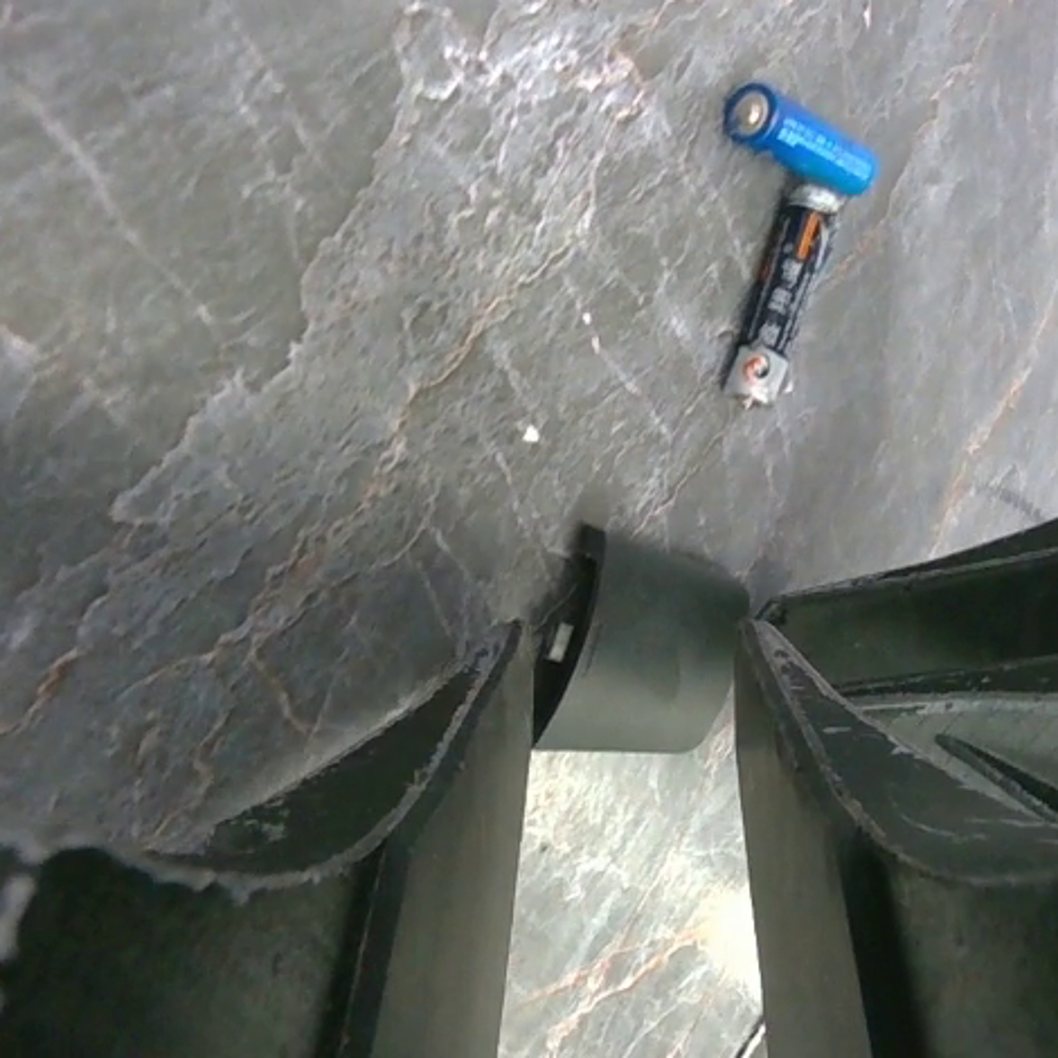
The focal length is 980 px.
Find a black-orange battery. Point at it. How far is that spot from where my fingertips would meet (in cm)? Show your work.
Where the fingertips would meet: pixel (630, 642), depth: about 14.9 cm
Black-orange battery: pixel (809, 203), depth: about 18.2 cm
Forward = object depth - fingertip depth = 18.2 - 14.9 = 3.3 cm
Right of the fingertips: about 3.3 cm
Down from the fingertips: about -7.8 cm
Total distance = sqrt(forward^2 + right^2 + down^2) = sqrt(3.3^2 + 3.3^2 + (-7.8)^2) = 9.1 cm
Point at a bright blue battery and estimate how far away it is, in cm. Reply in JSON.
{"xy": [770, 124], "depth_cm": 16.1}
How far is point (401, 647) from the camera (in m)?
0.137
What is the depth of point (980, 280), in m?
0.283
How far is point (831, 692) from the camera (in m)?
0.111
